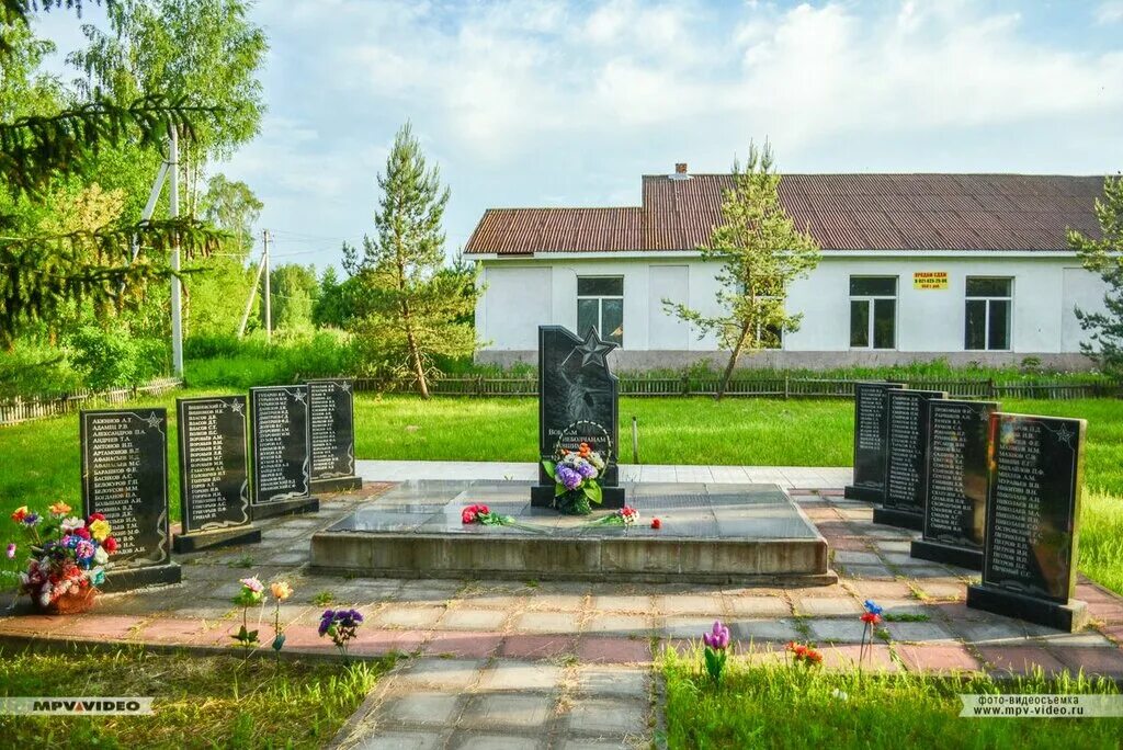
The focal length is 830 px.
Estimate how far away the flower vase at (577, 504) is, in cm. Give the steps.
Edge pixels: (554, 505), (595, 505)
Physical size: about 38.2 cm
Apparent size = 595 - 554 = 41 px
Distance from the camera = focal length * physical size / apparent size = 830 * 38.2 / 41 = 773.3 cm
